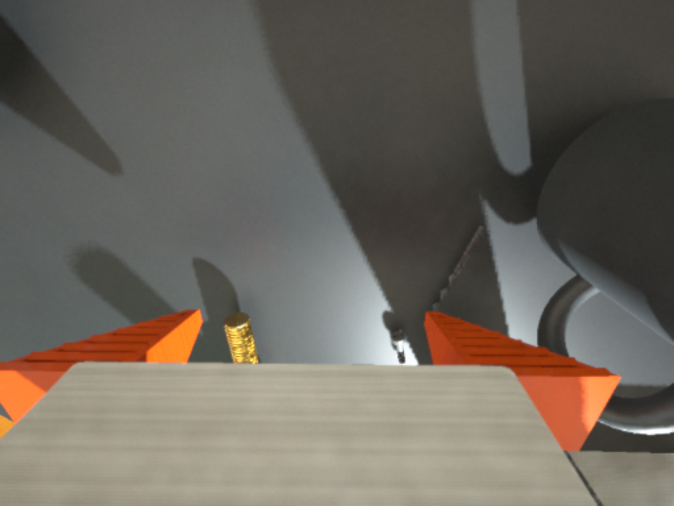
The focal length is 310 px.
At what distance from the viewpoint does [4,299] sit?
149 mm

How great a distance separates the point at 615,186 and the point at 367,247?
0.288ft

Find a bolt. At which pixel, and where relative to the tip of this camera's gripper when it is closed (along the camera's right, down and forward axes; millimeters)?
[241, 339], offset (-35, 15, 22)

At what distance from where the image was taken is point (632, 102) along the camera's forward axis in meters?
0.117

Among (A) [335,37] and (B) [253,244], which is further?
(B) [253,244]

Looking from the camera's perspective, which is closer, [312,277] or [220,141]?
[220,141]

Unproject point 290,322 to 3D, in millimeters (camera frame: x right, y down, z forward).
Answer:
(-24, 35, 160)

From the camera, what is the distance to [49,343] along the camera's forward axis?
0.531 feet

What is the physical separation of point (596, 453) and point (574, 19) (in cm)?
26.7

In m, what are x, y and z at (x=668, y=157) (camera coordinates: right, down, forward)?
(0.095, -0.027, 0.090)

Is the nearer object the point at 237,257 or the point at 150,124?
the point at 150,124

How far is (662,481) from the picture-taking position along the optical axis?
0.678 ft

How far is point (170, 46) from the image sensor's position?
105 millimetres

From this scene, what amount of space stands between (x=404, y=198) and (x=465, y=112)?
1.50 inches

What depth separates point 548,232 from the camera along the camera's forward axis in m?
0.132

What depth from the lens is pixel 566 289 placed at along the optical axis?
0.131 meters

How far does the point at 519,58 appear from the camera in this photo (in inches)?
4.32

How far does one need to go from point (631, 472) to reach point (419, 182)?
25.3cm
